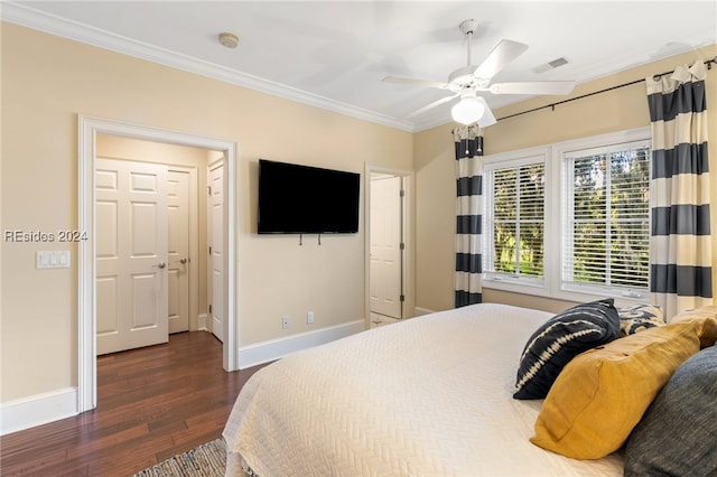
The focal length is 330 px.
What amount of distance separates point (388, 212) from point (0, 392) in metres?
4.08

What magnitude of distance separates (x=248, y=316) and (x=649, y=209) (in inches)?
143

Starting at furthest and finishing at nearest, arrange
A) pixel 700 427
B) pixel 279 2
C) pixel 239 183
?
1. pixel 239 183
2. pixel 279 2
3. pixel 700 427

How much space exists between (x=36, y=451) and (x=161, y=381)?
0.92 m

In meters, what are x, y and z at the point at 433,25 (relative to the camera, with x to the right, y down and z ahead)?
(0.52, -1.48, 2.29)

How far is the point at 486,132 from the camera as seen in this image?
148 inches

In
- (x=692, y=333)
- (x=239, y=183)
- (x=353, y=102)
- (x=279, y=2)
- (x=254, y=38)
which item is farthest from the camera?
(x=353, y=102)

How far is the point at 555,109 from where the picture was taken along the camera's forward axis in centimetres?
321

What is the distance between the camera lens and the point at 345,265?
3.91m

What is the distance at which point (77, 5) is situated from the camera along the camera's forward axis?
2115mm

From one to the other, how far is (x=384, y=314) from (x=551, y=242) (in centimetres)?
248

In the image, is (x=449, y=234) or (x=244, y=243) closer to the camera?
(x=244, y=243)

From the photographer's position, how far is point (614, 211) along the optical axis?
2.94 meters

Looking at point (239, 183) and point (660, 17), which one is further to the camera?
point (239, 183)

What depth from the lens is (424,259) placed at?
14.6 feet

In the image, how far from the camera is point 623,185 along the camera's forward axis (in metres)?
2.89

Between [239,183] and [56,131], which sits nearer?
[56,131]

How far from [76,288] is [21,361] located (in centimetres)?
54

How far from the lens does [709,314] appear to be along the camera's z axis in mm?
1377

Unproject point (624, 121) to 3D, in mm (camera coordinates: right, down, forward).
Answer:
(2258, -994, 2807)

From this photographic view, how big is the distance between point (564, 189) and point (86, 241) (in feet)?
13.4

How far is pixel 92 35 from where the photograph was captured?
7.79 feet

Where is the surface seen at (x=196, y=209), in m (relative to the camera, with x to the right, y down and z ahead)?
(-2.09, -0.37, 4.28)
